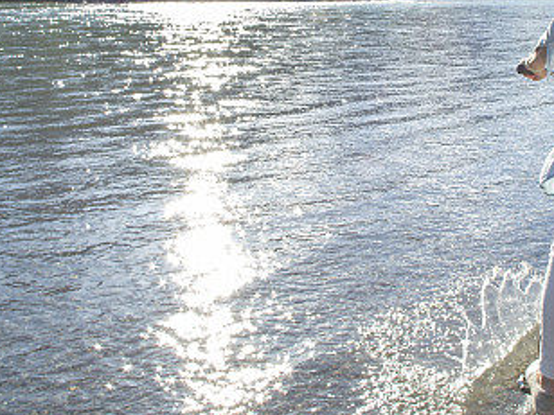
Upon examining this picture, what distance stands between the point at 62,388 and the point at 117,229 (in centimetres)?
353

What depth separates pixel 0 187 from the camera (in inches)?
407

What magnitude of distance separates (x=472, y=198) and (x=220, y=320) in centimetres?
459

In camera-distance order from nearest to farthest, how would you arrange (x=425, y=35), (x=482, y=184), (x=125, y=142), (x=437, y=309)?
(x=437, y=309) → (x=482, y=184) → (x=125, y=142) → (x=425, y=35)

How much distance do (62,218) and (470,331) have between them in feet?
16.9

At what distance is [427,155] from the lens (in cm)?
1199

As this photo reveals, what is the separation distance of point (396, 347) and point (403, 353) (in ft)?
0.29

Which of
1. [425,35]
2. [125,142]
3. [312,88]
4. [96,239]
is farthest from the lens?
[425,35]

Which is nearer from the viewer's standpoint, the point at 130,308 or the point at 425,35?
the point at 130,308

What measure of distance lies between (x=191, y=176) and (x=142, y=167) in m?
1.04

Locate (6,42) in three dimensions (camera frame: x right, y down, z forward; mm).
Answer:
(-13178, -8213, 37243)

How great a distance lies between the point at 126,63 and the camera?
2794 cm

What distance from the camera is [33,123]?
1553 cm

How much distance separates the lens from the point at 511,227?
8389mm

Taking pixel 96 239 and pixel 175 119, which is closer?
pixel 96 239

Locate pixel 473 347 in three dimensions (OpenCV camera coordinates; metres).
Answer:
(1.48, 1.03, 5.58)

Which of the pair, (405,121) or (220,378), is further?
(405,121)

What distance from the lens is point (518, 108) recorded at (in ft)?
55.3

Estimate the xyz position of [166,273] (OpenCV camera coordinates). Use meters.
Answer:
(-1.01, 0.60, 7.22)

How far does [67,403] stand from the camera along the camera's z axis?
5.02 meters

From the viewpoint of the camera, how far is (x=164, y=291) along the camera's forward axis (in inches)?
267

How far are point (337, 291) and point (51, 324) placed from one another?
233cm

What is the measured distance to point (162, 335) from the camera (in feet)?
19.5
